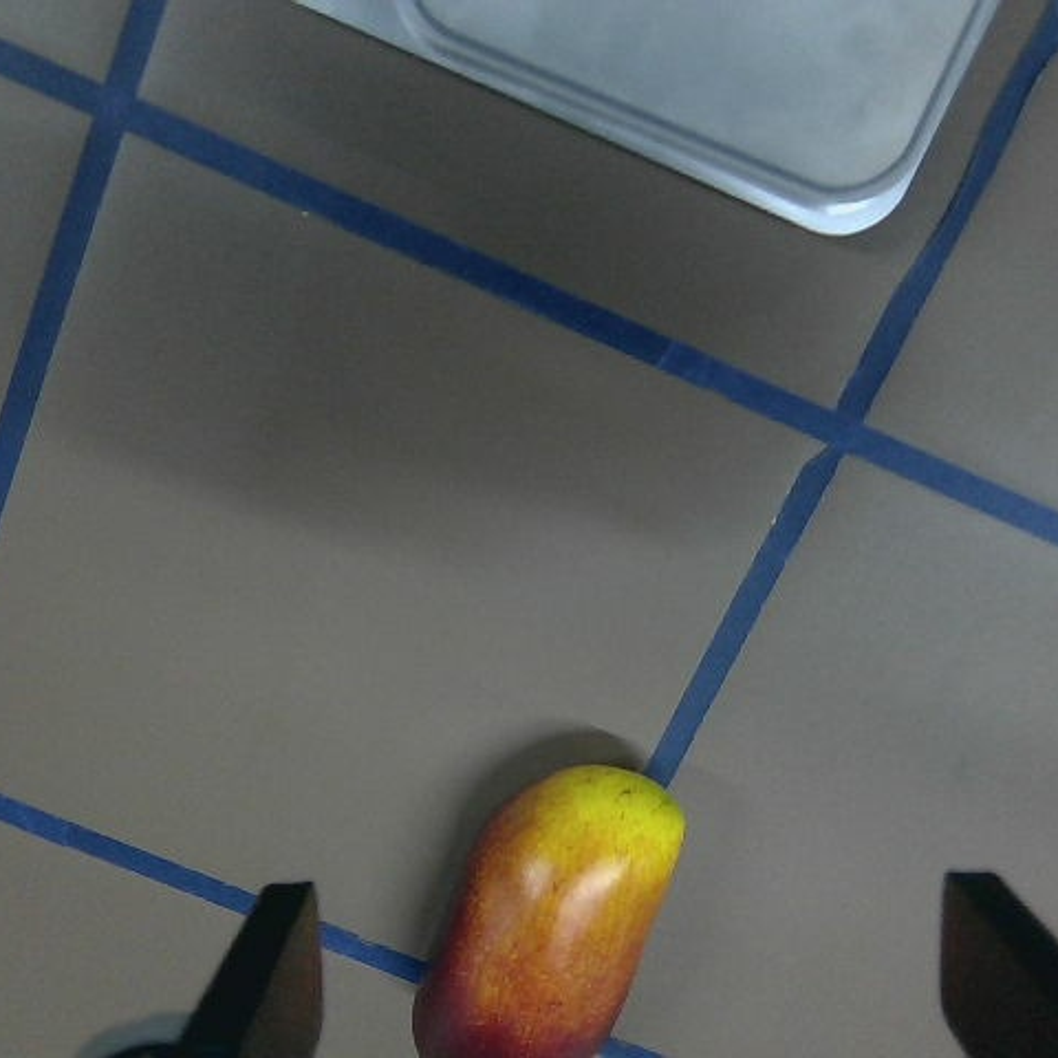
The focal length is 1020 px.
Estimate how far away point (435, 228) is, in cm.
30.5
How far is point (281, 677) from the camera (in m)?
0.341
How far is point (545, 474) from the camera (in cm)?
32.2
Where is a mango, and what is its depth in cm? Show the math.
Position in the image: (569, 869)
Edges: (461, 888), (638, 957)
Span in the image = √((638 − 461)² + (957 − 888)²) = 190 px
Physical span ≈ 5.7 cm
Depth = focal length × physical span ÷ span in the image = 1020 × 5.7 ÷ 190 = 30.6 cm
